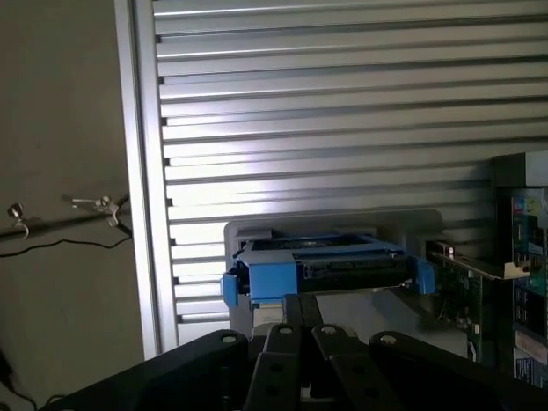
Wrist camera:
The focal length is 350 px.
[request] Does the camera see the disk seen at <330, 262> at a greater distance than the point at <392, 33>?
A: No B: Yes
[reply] A
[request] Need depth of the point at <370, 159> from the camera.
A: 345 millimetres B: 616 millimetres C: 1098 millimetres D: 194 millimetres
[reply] A
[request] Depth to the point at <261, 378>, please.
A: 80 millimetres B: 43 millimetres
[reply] A
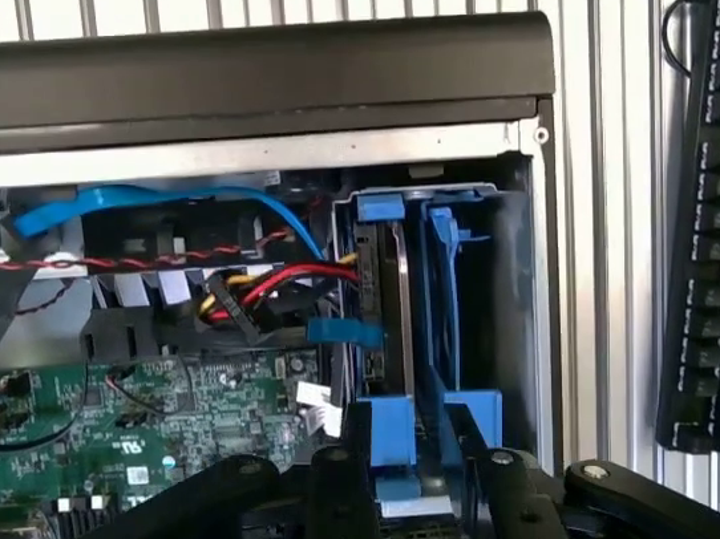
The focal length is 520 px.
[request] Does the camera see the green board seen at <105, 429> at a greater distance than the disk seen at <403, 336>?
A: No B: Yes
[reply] B
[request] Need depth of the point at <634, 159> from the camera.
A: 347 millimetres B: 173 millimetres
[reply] A
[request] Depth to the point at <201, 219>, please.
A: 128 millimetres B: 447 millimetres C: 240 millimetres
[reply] C
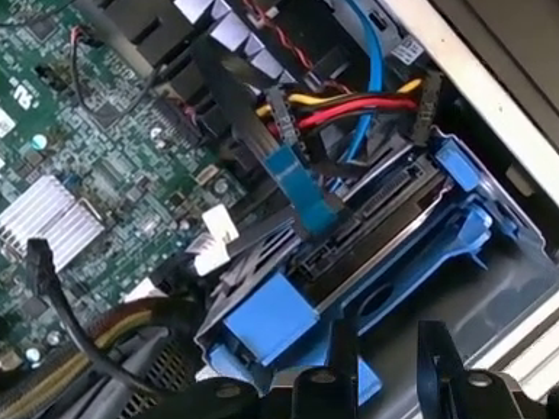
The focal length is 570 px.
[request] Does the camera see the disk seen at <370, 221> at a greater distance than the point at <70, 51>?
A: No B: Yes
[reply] A
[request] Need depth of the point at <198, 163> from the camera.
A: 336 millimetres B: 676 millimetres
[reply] A
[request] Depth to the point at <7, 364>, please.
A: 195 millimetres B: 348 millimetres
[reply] B
